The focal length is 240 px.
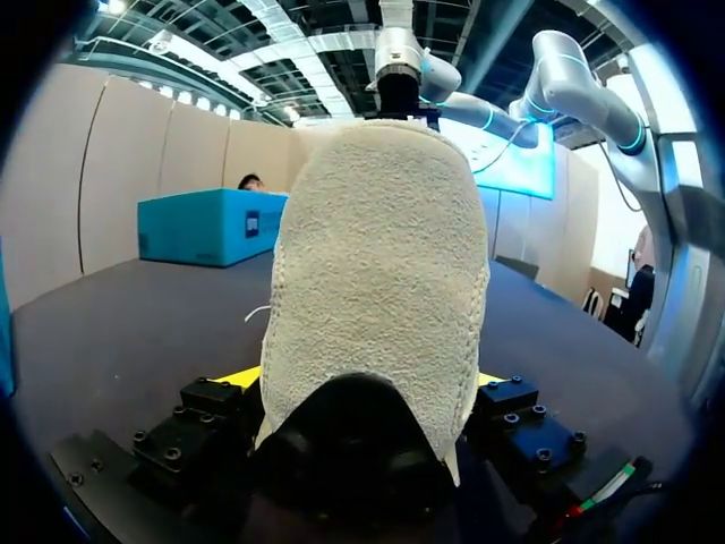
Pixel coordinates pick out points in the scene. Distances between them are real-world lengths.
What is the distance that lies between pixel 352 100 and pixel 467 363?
5.593 meters

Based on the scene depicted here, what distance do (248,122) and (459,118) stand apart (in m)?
2.419

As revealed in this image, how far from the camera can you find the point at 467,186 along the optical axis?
0.066m

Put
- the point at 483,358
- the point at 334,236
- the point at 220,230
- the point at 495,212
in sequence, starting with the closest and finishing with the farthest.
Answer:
the point at 334,236 < the point at 483,358 < the point at 220,230 < the point at 495,212

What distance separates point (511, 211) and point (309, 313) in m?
2.350

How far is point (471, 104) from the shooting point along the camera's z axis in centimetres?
47.4

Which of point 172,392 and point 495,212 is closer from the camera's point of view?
point 172,392

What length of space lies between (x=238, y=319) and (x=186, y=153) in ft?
7.287

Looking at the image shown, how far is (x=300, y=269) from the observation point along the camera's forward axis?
6.6 centimetres

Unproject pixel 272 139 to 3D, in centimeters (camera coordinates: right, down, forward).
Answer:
(-100.2, -156.2, 226.8)

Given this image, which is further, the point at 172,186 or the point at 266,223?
the point at 172,186

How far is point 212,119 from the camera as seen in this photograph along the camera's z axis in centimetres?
160.5

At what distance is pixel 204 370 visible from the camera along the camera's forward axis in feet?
0.426

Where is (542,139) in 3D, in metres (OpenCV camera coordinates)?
(1.428, -1.083, 1.242)

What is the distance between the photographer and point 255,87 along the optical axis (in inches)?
139.15

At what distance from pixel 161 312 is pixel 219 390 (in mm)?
209

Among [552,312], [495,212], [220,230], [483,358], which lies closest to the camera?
[483,358]

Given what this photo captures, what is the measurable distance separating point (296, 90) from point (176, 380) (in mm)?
5638

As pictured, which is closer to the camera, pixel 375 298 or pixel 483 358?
pixel 375 298

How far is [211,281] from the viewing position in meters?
0.304

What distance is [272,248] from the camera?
56.9 cm

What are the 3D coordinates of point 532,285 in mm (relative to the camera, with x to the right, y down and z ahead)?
(376, 16, 425)

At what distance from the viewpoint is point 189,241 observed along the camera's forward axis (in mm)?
371
